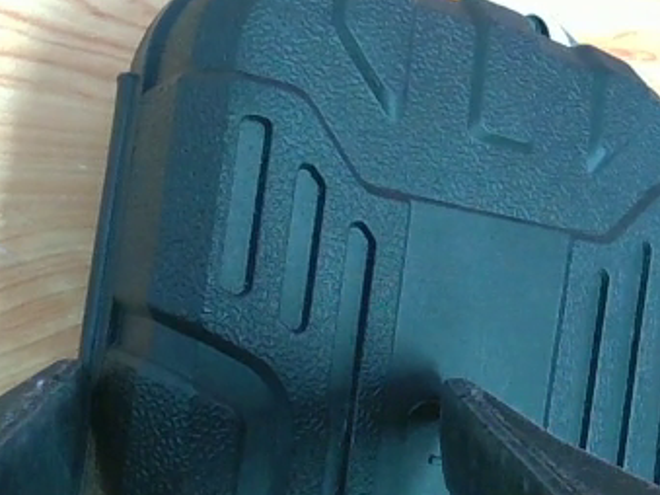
Point (76,135) vs point (493,488): is the first one nearer the camera? -> no
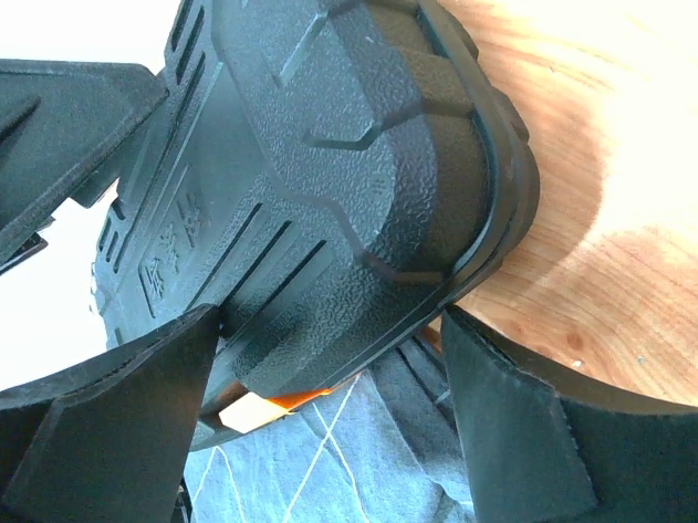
Point (300,206) vs point (118,197): is the first one nearer the camera? -> yes
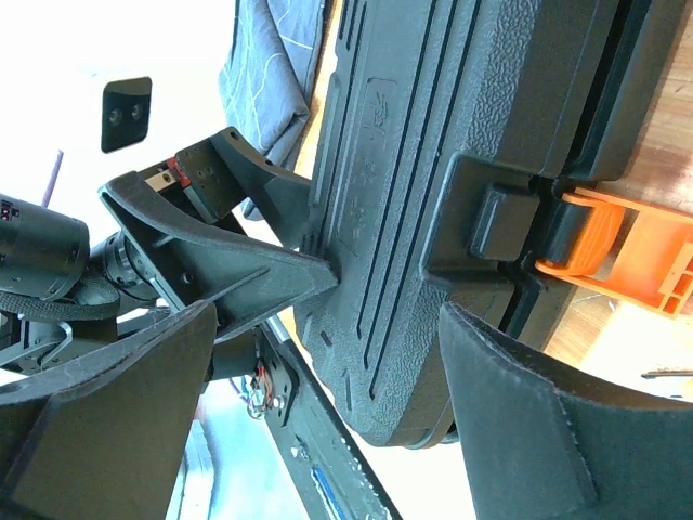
Point (332,153) vs point (293,485): is the first one nearer the camera? -> yes
